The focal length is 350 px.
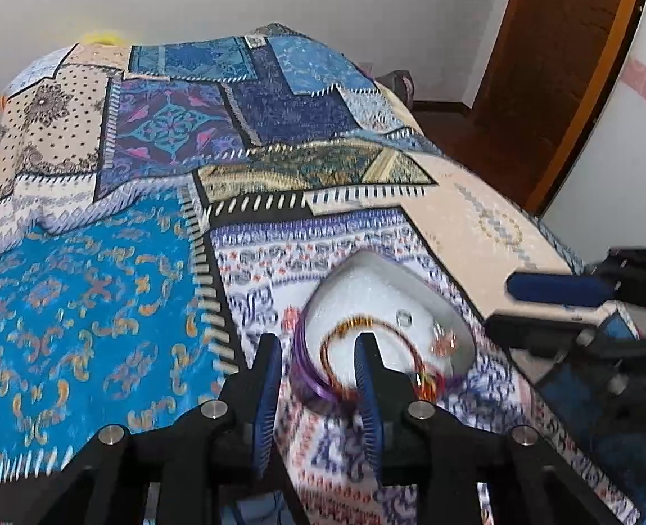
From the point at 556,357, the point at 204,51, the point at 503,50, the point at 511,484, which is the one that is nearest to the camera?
the point at 511,484

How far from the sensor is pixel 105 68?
439 mm

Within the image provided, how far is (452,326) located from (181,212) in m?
0.22

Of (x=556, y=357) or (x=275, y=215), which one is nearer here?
(x=556, y=357)

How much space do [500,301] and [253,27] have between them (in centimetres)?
140.1

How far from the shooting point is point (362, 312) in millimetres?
190

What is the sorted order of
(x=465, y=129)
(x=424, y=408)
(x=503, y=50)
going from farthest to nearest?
(x=465, y=129)
(x=503, y=50)
(x=424, y=408)

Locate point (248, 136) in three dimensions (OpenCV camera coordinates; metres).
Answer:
(-0.099, -0.167, 0.431)

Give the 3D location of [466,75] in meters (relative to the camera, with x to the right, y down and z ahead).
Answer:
(0.915, -1.178, 1.826)

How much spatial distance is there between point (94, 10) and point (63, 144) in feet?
3.18

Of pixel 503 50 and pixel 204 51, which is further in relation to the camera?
pixel 503 50

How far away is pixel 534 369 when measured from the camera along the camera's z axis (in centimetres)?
20.5

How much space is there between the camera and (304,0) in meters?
1.14

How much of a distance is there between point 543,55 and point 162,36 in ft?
5.99

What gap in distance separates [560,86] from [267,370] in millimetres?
1961

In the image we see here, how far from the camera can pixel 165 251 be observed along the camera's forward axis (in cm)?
23.9

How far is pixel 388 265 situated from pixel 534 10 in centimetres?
203.0

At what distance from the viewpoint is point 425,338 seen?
0.18 metres

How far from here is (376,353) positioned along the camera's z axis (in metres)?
0.11

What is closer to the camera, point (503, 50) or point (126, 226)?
point (126, 226)

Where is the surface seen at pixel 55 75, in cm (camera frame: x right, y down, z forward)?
(-43.0, -30.0, 36.9)

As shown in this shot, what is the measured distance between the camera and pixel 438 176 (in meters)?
0.37

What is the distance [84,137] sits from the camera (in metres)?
0.37
